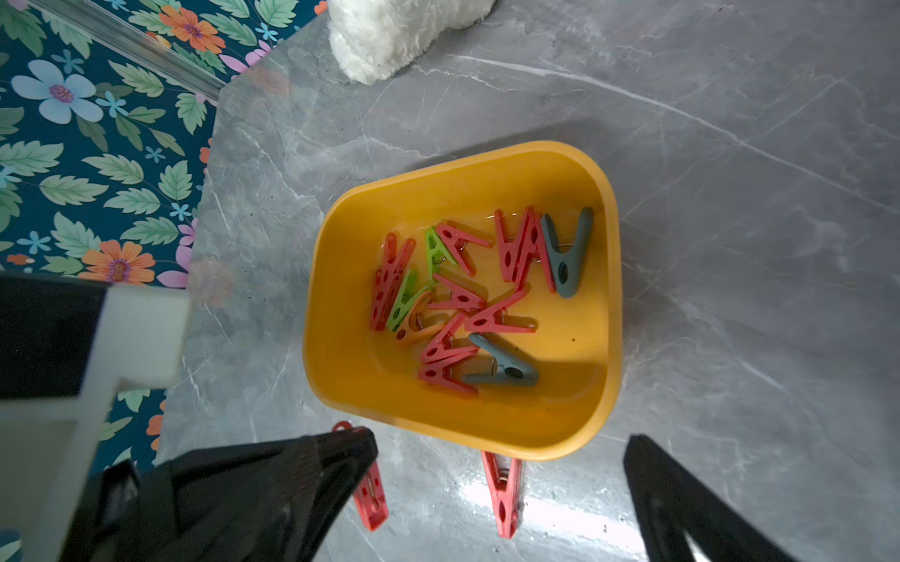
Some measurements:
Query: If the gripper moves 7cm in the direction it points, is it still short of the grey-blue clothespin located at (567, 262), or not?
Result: yes
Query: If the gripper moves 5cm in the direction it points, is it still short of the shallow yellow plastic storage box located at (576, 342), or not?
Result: yes
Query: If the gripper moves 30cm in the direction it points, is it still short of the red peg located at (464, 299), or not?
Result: no
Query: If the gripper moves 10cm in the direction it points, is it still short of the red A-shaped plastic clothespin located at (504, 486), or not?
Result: no
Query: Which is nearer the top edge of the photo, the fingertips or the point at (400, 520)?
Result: the fingertips
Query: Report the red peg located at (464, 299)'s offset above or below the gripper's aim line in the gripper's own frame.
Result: down by 1.7in
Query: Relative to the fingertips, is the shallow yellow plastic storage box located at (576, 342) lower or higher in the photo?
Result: higher
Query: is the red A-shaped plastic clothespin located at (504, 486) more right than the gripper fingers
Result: yes
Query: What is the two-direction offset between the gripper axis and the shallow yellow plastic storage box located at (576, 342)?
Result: right by 3.0in / down by 1.8in
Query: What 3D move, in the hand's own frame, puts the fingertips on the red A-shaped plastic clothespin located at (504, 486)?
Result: right by 1.2in / down by 5.3in / forward by 2.9in
